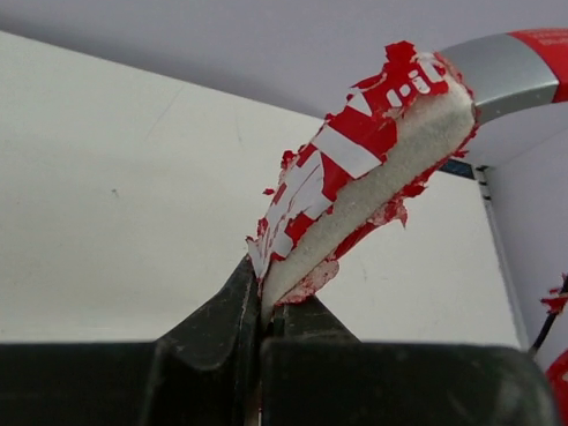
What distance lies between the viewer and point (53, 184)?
0.45 meters

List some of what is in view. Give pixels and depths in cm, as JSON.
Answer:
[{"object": "worn red-and-white headband padding", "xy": [363, 172], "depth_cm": 8.5}]

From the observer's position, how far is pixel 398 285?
23.67 inches

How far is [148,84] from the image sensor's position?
1.775 ft

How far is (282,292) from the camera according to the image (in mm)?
102

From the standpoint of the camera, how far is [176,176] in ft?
1.68

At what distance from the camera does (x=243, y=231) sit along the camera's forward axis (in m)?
0.52

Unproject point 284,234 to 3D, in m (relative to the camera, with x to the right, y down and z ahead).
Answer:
(0.000, 0.005, 0.095)

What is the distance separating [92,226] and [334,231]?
407mm

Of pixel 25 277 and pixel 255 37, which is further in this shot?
pixel 255 37

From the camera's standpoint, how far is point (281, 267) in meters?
0.10

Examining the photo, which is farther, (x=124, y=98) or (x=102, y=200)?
(x=124, y=98)

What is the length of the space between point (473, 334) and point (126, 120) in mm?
536

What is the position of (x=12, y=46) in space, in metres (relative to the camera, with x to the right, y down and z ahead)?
(-0.287, -0.175, 0.480)

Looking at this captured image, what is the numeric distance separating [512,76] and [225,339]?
70 millimetres

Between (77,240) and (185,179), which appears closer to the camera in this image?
(77,240)

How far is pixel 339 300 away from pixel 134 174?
10.95 inches

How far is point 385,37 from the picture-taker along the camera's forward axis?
527mm
